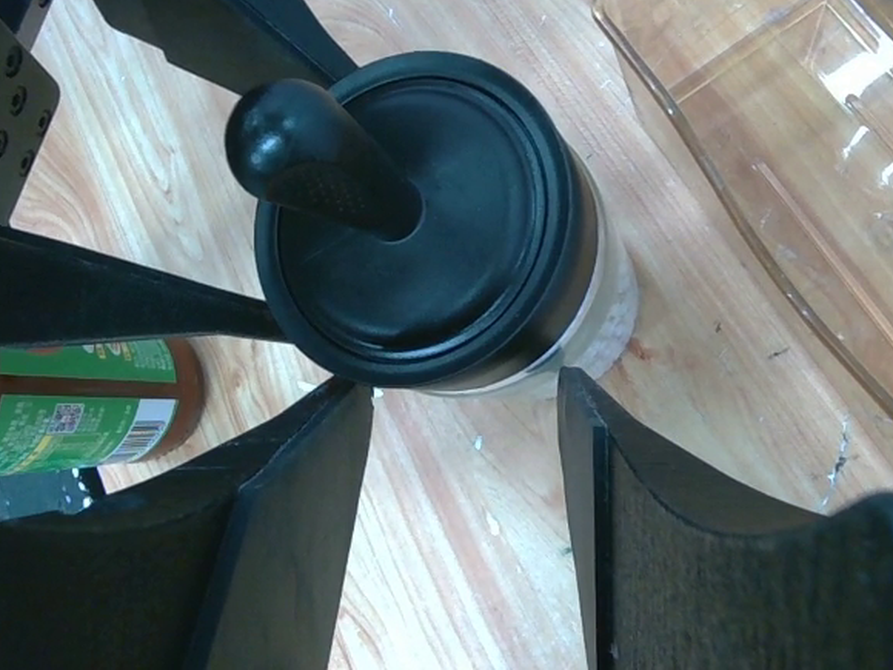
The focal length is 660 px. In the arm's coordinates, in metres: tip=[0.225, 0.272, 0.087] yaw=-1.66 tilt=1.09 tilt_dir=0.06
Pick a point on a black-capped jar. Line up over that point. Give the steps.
Black-capped jar: pixel (427, 224)
Going straight down, the gripper lands at: (461, 383)
Offset right in the picture ≈ 0.008 m, after correcting for the viewing angle (in raw pixels, the point is left of the landing spot)
Offset up in the picture ≈ 0.023 m
Picture right, in the arm's axes = (cos(yaw), sin(yaw)) = (cos(-1.66), sin(-1.66)) = (-0.089, -0.996)
Picture up, in the arm's axes = (-sin(yaw), cos(yaw)) = (0.996, -0.089)
Move = offset right × picture right + offset up × picture up = 0.008 × (-0.089, -0.996) + 0.023 × (0.996, -0.089) = (0.022, -0.010) m
Target = tip + move = (0.225, 0.272) + (0.022, -0.010) = (0.247, 0.262) m
Length of the move = √(0.022² + (-0.010)²) = 0.024 m
Lined up before the move (within 0.02 m)? 0.024 ≥ 0.02, so no
